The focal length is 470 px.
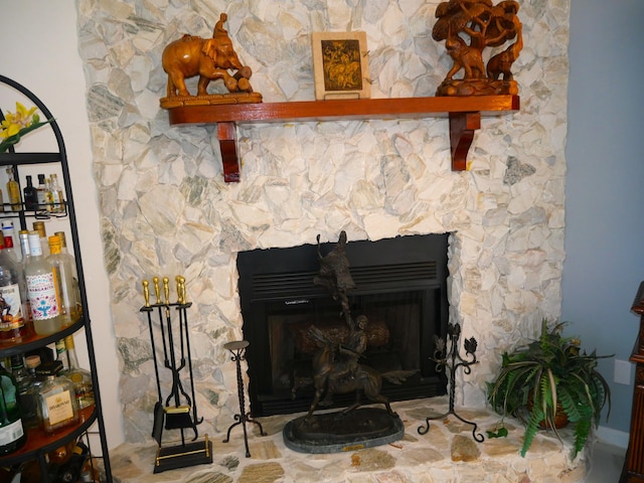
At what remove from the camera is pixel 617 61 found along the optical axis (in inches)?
81.4

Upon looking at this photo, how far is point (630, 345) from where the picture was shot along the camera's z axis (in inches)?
86.5

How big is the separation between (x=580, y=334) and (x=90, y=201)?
7.63ft

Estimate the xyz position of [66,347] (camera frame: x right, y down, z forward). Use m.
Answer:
(-0.84, 0.35, 1.54)

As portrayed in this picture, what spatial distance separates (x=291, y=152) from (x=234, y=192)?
0.97 ft

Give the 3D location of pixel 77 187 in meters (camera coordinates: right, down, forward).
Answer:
(-0.98, -0.22, 1.89)

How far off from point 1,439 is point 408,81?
193 centimetres

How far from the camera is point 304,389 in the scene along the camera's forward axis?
7.43 ft

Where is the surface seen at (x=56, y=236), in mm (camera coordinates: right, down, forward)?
(-806, -14, 1431)

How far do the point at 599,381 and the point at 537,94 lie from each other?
4.54ft

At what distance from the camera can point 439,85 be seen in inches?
81.0

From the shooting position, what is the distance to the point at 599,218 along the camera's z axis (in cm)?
219

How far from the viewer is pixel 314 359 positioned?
2.00 metres

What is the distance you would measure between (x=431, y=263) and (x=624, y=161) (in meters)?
0.96

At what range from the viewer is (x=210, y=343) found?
2080mm

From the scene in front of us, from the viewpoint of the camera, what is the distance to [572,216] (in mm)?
2248

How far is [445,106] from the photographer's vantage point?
185 cm

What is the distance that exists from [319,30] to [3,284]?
4.83 ft
